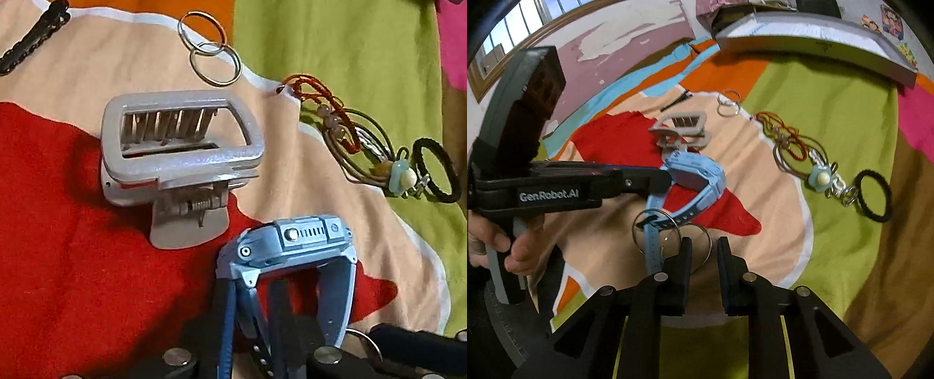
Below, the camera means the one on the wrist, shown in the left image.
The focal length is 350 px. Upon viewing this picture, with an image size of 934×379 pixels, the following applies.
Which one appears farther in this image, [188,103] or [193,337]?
[188,103]

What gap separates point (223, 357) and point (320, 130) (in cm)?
15.3

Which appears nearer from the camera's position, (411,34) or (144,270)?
(144,270)

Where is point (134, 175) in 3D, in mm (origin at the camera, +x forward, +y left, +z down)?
(110, 32, -5)

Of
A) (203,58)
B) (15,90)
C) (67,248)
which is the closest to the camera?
(67,248)

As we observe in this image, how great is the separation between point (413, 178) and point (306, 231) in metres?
0.117

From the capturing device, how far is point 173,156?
0.380ft

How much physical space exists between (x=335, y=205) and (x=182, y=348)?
11.7 cm

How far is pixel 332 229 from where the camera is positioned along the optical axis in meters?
0.128

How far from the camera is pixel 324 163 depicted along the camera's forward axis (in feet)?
0.615

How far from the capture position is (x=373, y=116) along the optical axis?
23.6cm

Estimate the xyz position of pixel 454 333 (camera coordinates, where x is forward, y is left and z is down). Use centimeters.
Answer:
(16.2, -13.0, 8.4)

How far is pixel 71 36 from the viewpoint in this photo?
0.515 ft

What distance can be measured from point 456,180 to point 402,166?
9.3cm

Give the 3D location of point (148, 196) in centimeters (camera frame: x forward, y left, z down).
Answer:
(12.3, 3.0, 0.2)

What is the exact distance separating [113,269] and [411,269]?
151 mm

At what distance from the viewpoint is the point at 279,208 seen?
0.159 m

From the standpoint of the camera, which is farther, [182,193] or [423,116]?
[423,116]

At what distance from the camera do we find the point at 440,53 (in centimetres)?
28.4

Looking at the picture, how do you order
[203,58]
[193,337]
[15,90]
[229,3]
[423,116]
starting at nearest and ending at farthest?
[193,337] < [15,90] < [203,58] < [229,3] < [423,116]

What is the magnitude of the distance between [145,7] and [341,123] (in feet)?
0.459

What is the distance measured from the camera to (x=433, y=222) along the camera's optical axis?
0.689ft

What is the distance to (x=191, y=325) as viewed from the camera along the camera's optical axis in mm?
93
